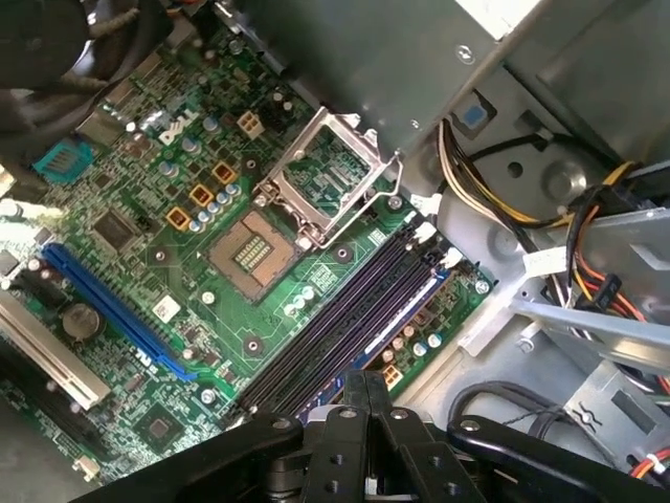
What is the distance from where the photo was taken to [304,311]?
0.243 meters

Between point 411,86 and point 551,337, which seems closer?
point 411,86

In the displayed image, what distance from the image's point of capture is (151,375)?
0.239 m

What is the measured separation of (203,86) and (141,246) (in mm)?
100

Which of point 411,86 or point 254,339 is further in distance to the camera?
point 254,339

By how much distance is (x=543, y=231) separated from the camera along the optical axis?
0.252m

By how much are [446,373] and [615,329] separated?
0.118m

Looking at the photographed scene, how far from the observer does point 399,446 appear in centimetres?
9.7

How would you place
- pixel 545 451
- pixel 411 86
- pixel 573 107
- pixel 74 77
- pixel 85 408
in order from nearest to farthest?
pixel 545 451 → pixel 411 86 → pixel 74 77 → pixel 85 408 → pixel 573 107

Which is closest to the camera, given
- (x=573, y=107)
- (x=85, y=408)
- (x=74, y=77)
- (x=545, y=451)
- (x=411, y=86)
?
(x=545, y=451)

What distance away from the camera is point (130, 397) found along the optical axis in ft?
0.781

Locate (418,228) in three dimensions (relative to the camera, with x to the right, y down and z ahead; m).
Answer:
(0.046, -0.015, 0.231)

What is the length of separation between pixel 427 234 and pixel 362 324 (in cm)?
6.3

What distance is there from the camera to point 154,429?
0.238 metres

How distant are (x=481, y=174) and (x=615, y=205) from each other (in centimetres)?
8.1

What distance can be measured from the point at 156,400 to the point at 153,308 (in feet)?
0.176

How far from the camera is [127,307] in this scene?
9.35 inches

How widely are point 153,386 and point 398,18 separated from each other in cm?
22.4

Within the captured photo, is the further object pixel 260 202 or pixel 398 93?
pixel 260 202

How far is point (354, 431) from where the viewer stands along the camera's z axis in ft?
0.352

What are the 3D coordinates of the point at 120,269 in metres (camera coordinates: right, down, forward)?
(-0.125, 0.008, 0.240)

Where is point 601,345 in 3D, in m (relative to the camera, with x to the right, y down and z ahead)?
(0.128, 0.043, 0.198)

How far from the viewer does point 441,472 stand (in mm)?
86
